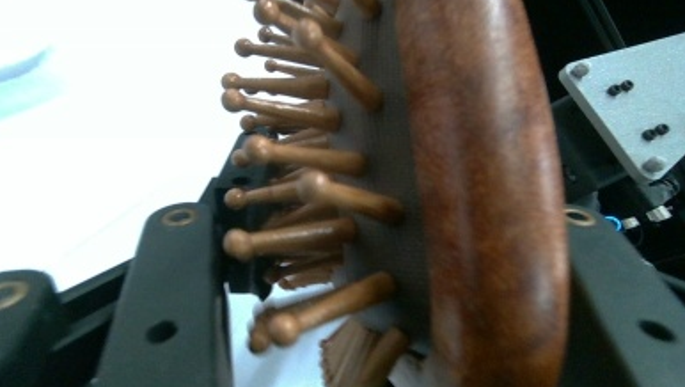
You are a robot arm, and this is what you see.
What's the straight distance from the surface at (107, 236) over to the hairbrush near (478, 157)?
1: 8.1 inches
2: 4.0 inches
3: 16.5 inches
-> 1
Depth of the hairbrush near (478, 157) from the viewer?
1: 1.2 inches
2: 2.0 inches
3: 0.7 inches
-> 2
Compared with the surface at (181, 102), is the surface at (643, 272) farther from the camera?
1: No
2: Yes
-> 1
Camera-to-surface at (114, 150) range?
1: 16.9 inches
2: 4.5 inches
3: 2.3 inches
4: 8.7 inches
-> 4
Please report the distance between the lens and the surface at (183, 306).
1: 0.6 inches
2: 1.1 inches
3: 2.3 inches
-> 3
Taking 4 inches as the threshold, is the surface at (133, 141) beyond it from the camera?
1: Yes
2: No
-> 1
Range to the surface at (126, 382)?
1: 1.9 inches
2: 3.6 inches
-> 1
